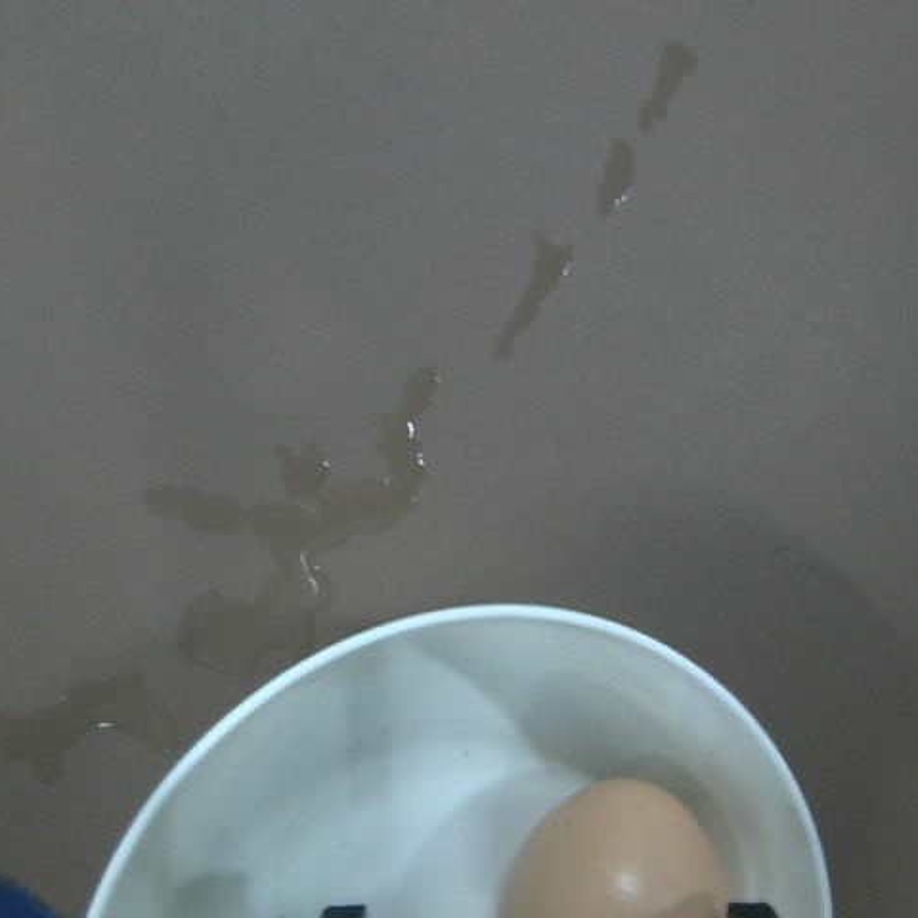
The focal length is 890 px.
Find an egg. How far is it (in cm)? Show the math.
Position in the image: (622, 850)
Endpoints: (523, 848), (712, 848)
Span in the image = 712 − 523 = 189 px
True span ≈ 3.4 cm
Distance = focal length × true span / span in the image = 890 × 3.4 / 189 = 16.0 cm
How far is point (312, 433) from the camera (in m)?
0.172
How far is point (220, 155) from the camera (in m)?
0.168
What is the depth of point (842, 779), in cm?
20.4
